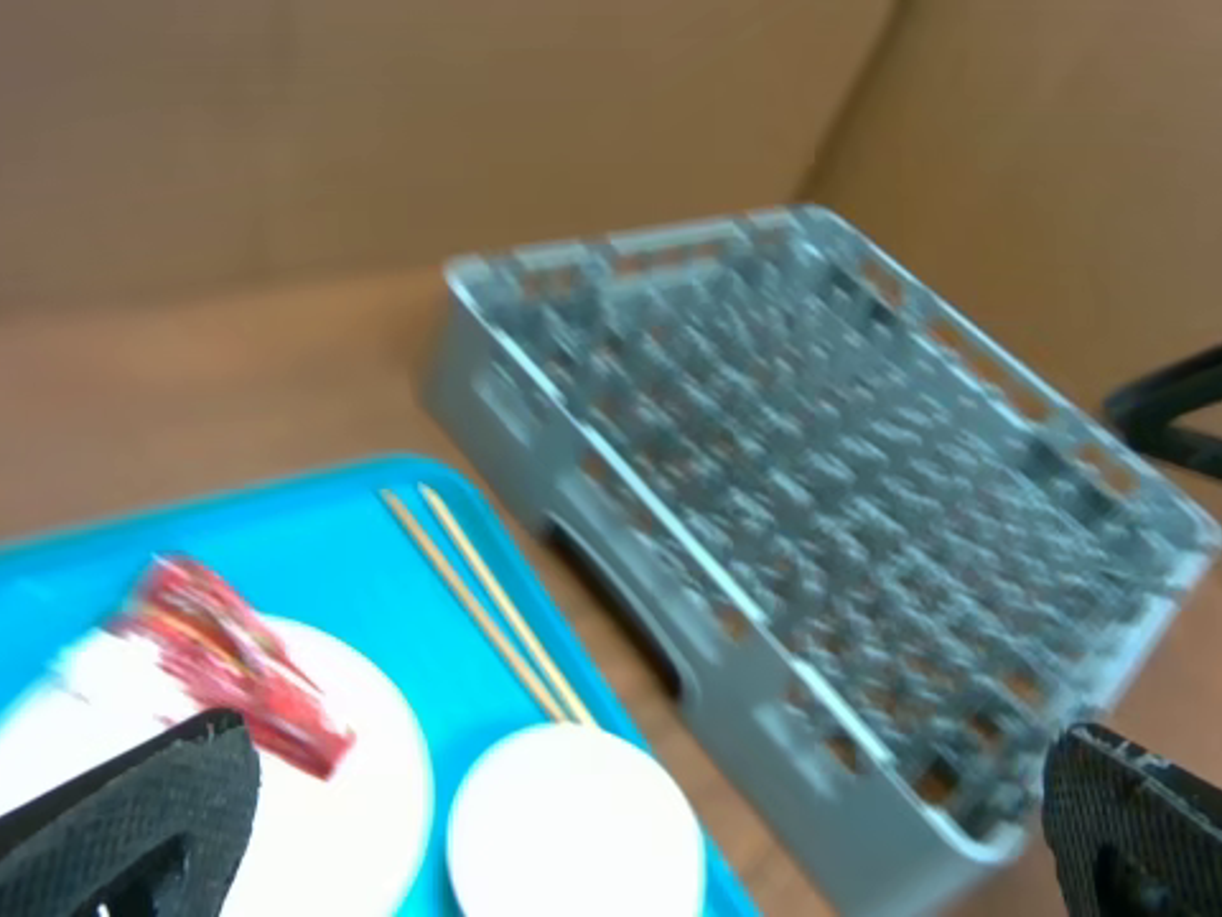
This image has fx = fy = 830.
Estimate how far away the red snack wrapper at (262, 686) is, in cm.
39.1
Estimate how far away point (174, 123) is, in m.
0.517
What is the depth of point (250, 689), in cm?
40.2
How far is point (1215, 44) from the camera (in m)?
0.730
